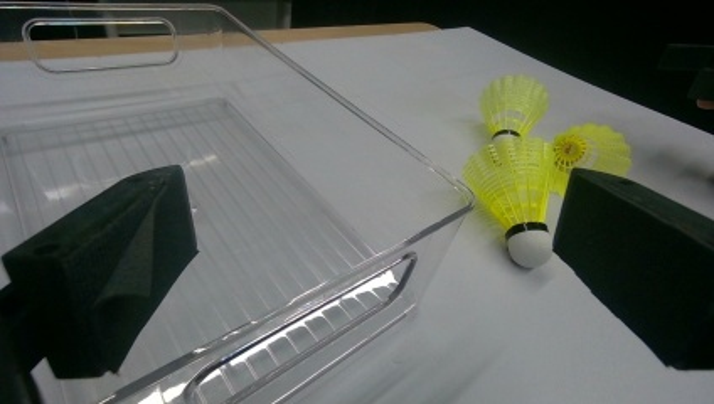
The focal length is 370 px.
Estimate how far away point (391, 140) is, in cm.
17.8
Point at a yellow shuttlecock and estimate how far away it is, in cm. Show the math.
Pixel: (507, 172)
Opposite edges: (508, 137), (508, 253)
Apparent size = 253 - 137 = 116 px
True size ~ 8.0 cm
Depth = focal length * true size / apparent size = 370 * 8.0 / 116 = 25.5 cm
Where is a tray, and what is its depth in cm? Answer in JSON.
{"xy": [329, 211], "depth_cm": 24.5}
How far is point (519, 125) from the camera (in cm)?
33.3
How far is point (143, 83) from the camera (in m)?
0.291
